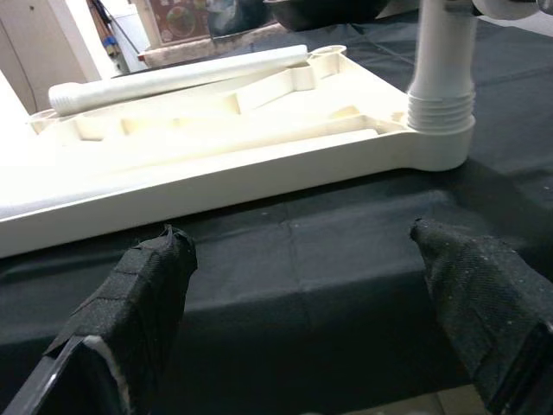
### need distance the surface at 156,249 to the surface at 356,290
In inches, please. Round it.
5

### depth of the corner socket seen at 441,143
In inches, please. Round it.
10

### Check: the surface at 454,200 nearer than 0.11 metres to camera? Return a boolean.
False

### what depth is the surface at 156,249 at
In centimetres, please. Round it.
8

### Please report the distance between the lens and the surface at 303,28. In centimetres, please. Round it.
90

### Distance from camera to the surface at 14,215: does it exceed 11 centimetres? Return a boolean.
True

